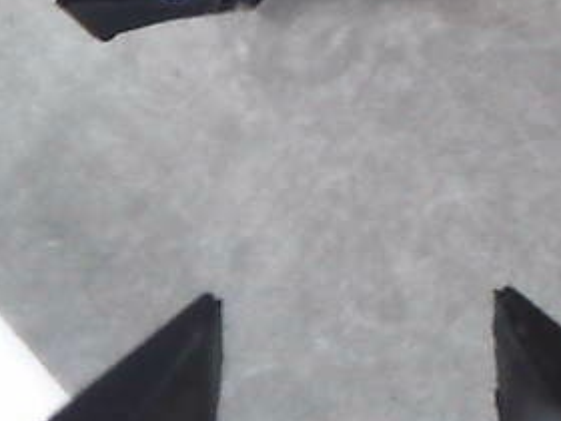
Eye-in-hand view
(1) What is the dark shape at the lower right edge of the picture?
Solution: It is one of the gripper's fingers.
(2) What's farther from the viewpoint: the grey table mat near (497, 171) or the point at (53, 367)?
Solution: The point at (53, 367).
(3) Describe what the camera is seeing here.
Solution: A mottled grey surface fills most of the view, with dark gripper fingers at the two lower corners, a dark object at the top edge and a white patch at the bottom left.
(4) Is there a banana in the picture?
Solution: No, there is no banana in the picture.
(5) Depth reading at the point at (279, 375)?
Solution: 36.2 cm.
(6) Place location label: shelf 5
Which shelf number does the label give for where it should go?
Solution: Shelf 5
